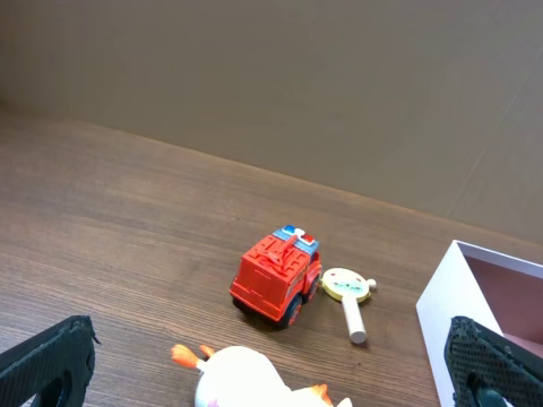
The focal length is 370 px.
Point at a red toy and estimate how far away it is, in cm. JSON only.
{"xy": [279, 269], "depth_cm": 29.8}
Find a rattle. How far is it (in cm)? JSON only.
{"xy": [345, 286], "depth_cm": 38.8}
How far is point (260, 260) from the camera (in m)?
0.304
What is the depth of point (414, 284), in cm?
43.8
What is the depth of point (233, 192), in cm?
53.1
